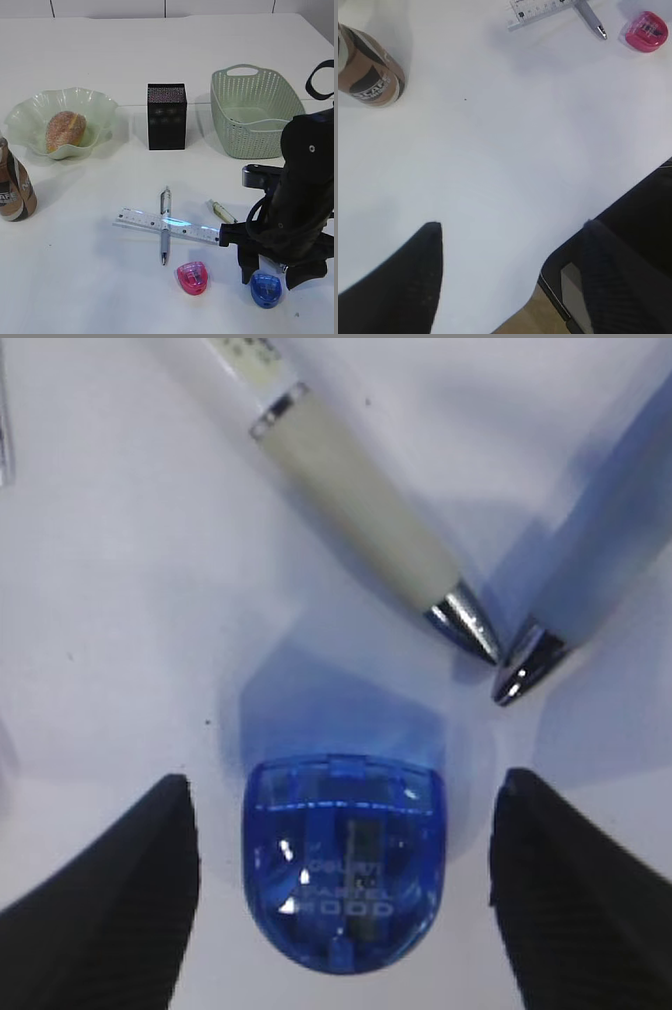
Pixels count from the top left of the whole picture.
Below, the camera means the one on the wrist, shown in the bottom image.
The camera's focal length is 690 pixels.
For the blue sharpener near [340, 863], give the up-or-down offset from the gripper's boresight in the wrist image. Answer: down: 11mm
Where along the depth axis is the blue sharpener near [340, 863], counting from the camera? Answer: 121mm
